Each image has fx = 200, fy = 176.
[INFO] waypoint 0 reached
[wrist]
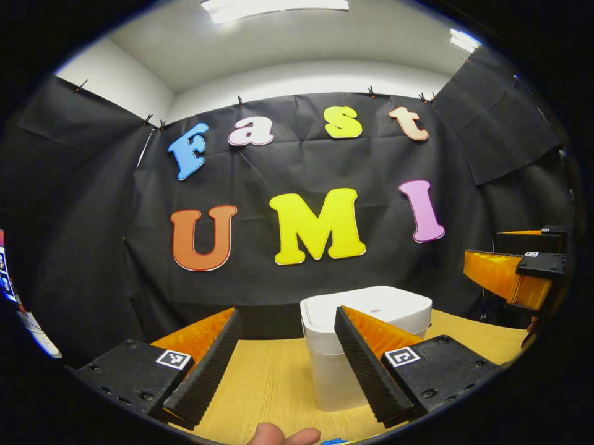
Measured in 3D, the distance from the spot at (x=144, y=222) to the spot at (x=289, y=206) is 596mm.
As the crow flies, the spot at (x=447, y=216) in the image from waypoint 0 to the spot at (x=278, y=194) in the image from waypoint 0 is 709mm.
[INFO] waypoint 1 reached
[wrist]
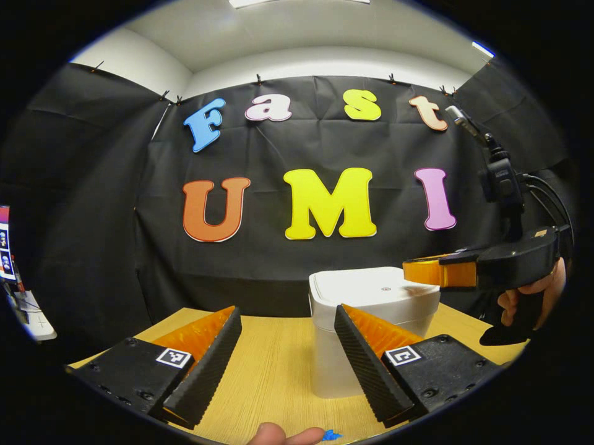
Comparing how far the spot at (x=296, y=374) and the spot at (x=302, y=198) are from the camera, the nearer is the spot at (x=296, y=374).
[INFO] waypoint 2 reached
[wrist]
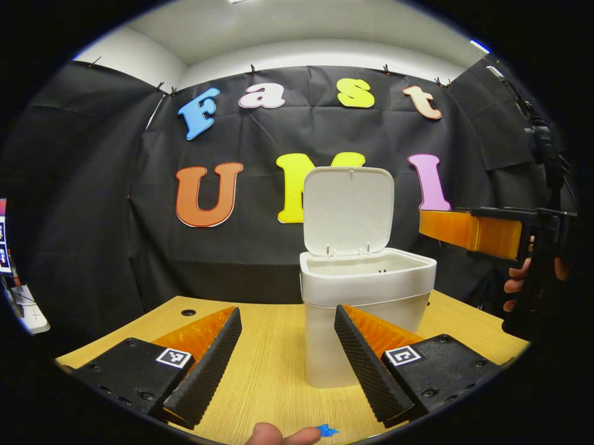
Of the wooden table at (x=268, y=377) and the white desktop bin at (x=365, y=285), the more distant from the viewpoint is the wooden table.
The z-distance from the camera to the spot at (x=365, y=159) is 671mm.
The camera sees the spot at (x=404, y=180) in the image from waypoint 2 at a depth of 664mm.
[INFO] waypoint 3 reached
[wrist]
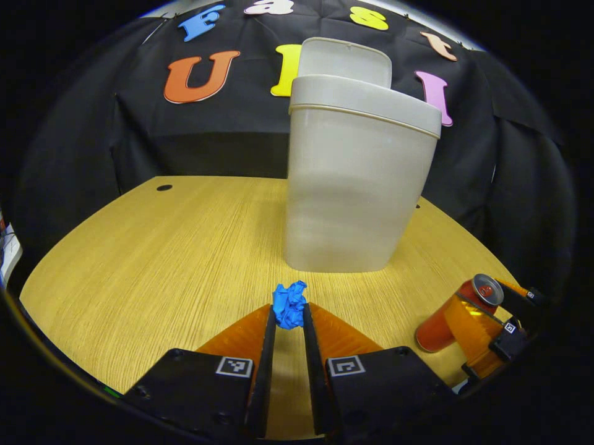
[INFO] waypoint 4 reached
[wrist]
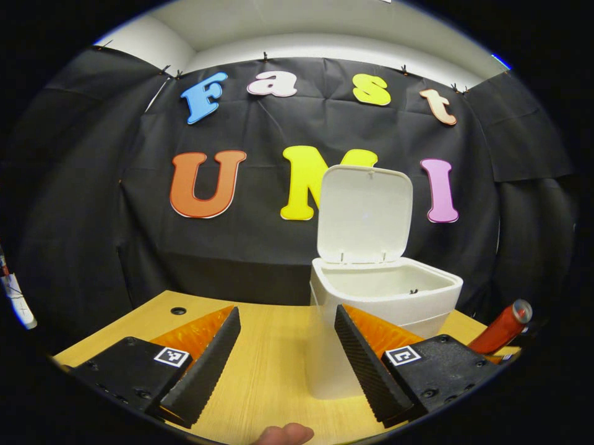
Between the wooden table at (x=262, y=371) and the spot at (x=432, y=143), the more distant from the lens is the spot at (x=432, y=143).
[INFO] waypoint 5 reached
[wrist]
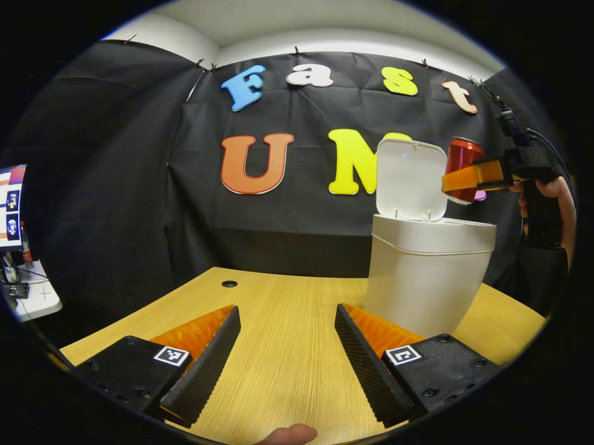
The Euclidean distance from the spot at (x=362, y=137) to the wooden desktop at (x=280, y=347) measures 734mm.
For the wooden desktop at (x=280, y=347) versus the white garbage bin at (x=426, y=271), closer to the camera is the white garbage bin.
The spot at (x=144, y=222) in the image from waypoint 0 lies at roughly 627mm from the camera.
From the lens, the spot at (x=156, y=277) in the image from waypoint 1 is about 642mm away.
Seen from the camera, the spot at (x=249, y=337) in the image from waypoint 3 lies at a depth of 88mm.
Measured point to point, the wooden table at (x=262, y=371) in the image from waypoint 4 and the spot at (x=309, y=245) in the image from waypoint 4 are 431mm apart.
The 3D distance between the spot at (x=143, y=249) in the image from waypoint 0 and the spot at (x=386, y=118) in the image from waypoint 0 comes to 1290mm.
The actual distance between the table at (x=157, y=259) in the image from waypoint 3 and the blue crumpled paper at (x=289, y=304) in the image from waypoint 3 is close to 282mm.
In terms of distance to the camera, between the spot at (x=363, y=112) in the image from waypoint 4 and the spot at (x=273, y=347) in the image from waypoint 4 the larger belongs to the spot at (x=363, y=112) in the image from waypoint 4.
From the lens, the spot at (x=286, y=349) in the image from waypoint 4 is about 360mm away.
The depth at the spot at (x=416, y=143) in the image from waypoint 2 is 673mm.
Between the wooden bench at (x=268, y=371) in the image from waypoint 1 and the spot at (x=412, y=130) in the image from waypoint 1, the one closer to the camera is the wooden bench at (x=268, y=371) in the image from waypoint 1.
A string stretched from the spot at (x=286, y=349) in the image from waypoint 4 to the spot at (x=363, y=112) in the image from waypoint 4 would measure 904mm.
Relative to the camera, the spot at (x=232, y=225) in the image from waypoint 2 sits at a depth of 653mm.
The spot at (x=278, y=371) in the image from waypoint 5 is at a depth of 212mm.
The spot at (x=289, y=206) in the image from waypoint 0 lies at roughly 686mm from the camera.
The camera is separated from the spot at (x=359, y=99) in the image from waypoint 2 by 692mm.
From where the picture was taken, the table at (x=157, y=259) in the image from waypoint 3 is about 282mm away.
